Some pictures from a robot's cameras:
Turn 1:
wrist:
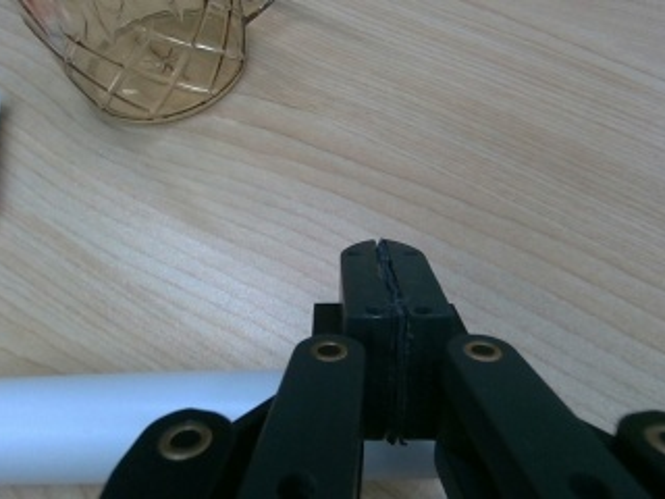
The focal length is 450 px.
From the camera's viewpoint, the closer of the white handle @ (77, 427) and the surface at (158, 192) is the white handle @ (77, 427).
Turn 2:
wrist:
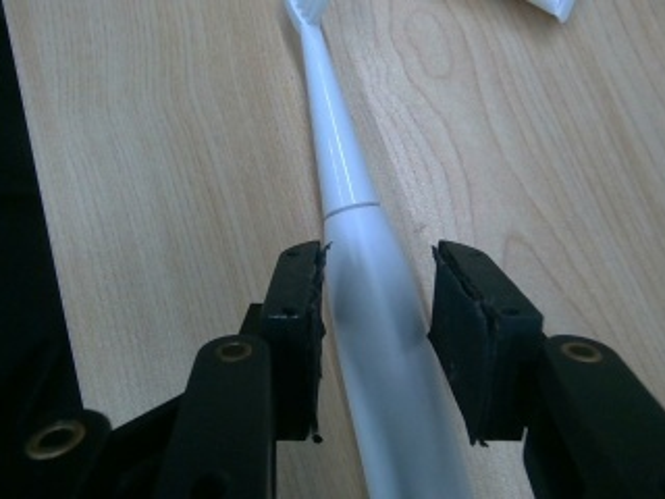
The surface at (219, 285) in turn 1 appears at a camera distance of 13.9 cm.
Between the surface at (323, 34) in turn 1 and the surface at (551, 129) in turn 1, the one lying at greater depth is the surface at (323, 34) in turn 1.
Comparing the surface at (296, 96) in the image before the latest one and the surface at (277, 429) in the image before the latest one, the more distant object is the surface at (296, 96) in the image before the latest one.
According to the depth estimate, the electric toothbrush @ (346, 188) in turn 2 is 10.8 cm from the camera.
